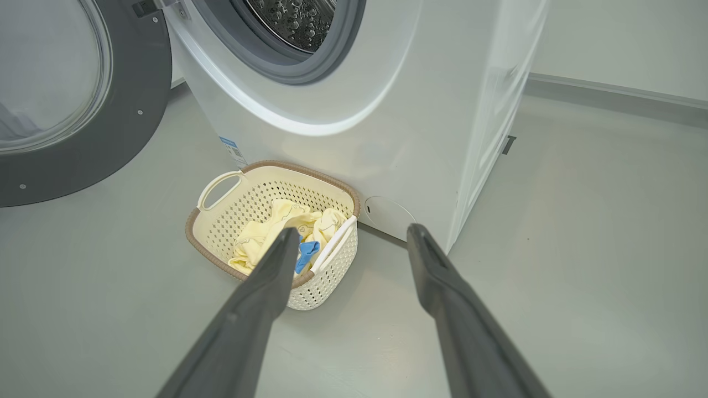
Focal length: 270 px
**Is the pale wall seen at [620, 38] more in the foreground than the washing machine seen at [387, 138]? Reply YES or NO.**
NO

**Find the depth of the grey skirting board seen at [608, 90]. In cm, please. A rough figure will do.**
70

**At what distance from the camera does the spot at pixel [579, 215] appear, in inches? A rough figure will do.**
21

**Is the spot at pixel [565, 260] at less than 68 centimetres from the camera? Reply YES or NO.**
YES

